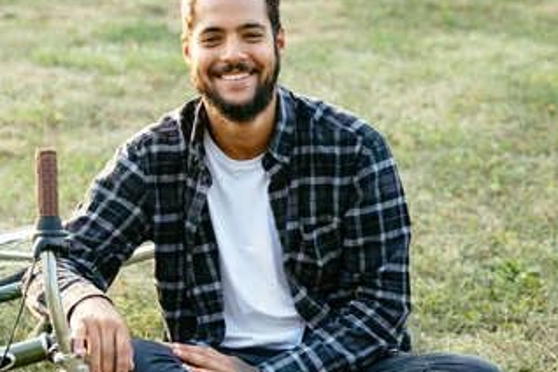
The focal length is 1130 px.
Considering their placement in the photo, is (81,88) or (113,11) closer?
(81,88)

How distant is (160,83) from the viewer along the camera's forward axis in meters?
7.52

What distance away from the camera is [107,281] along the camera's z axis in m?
3.28

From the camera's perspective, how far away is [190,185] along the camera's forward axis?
10.7 feet

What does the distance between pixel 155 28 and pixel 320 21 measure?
1.41 metres

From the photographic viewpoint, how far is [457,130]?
6.67 meters

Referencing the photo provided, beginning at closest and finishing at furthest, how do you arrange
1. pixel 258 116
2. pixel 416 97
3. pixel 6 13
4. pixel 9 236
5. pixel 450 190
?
pixel 258 116, pixel 9 236, pixel 450 190, pixel 416 97, pixel 6 13

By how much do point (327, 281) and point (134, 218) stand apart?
589 mm

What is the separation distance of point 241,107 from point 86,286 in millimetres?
654

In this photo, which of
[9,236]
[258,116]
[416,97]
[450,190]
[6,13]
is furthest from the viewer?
[6,13]

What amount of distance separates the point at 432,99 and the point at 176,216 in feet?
14.0

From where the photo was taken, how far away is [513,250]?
16.3 feet

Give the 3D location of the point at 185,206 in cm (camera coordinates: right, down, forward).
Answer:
(-27, 6, 328)

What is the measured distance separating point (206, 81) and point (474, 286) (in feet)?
6.14

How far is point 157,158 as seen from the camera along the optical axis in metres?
3.26

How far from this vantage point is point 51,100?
23.2ft

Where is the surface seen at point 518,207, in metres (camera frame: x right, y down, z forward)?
(1.14, 0.11, 5.50)

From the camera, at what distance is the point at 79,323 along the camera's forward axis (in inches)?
109

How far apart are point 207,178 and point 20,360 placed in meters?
0.81

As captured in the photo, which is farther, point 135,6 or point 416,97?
point 135,6

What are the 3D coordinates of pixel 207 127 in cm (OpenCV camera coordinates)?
(-21, -17, 332)

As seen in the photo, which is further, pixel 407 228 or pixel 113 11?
pixel 113 11

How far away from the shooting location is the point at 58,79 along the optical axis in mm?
7526
